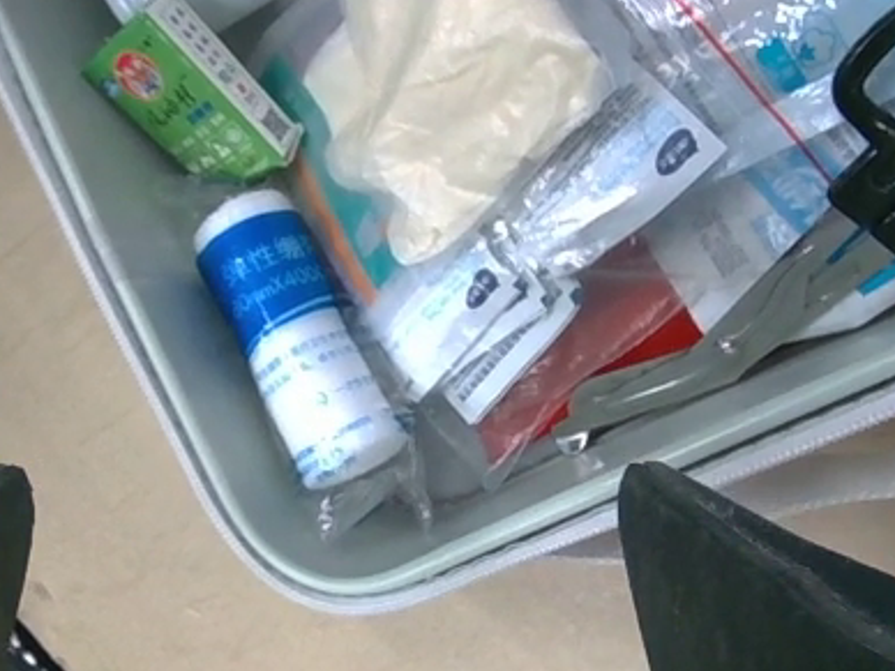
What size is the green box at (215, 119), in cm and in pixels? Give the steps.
True size ≈ 5.5 cm
Edge pixels: (123, 28), (269, 173)
Apparent size = √((269 - 123)² + (173 - 28)²) = 206 px
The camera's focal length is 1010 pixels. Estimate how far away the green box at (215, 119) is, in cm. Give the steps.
Distance from the camera = focal length × true size / apparent size = 1010 × 5.5 / 206 = 27.0 cm
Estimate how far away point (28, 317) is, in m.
0.379
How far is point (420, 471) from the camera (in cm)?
26.9
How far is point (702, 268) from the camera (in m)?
0.255
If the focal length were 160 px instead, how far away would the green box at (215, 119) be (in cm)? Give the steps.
Distance from the camera = focal length × true size / apparent size = 160 × 5.5 / 206 = 4.3 cm
